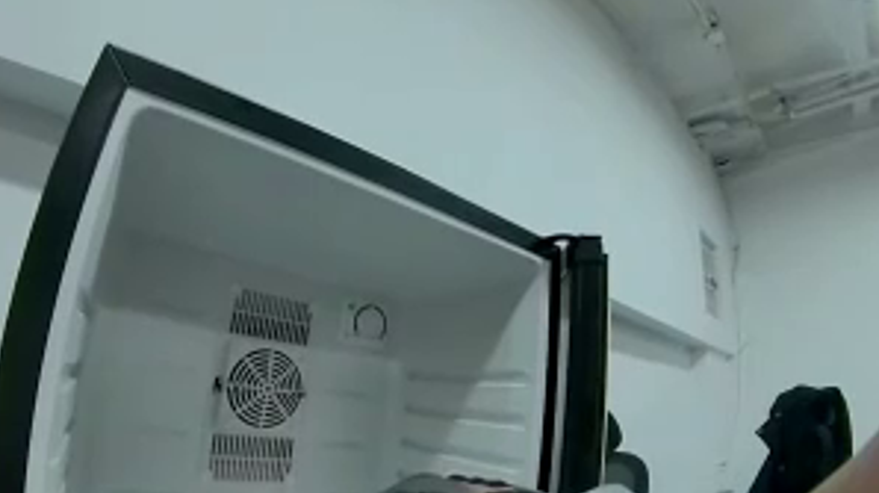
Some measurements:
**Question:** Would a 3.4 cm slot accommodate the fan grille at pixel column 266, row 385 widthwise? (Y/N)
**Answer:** N

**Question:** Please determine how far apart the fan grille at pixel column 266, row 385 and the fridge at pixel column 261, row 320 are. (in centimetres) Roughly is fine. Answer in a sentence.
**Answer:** The vector from the fan grille at pixel column 266, row 385 to the fridge at pixel column 261, row 320 has a length of 7 cm.

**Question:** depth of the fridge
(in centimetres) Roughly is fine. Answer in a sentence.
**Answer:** Relative to the camera, the fridge sits at a depth of 46 cm.

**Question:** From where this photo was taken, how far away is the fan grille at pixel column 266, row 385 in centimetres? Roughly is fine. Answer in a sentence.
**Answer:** Looking through the camera, the fan grille at pixel column 266, row 385 is about 45 cm away.

